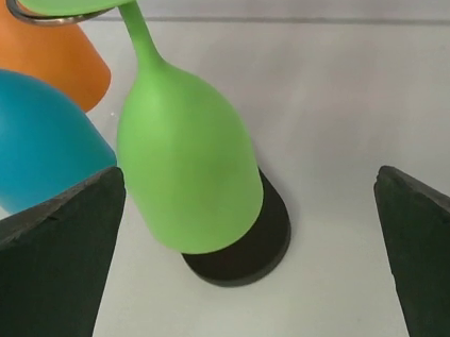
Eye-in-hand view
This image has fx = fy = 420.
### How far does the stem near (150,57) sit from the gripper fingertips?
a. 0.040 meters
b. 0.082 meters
b

